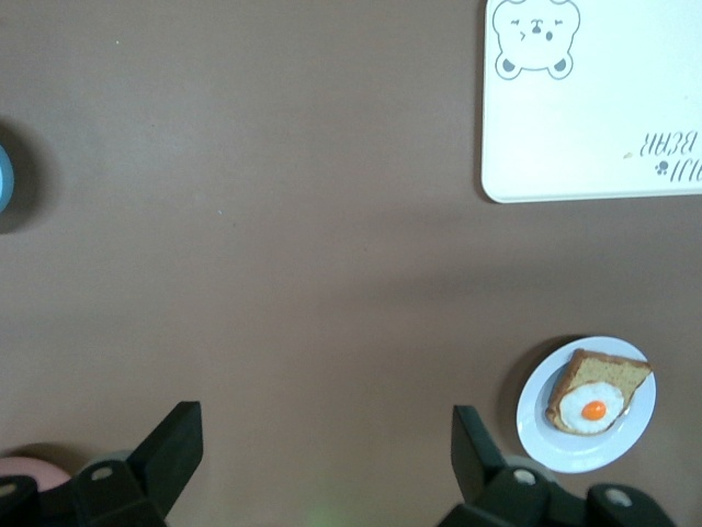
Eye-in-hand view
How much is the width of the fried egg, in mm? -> 94
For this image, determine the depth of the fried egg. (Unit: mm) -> 608
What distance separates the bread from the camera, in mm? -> 589
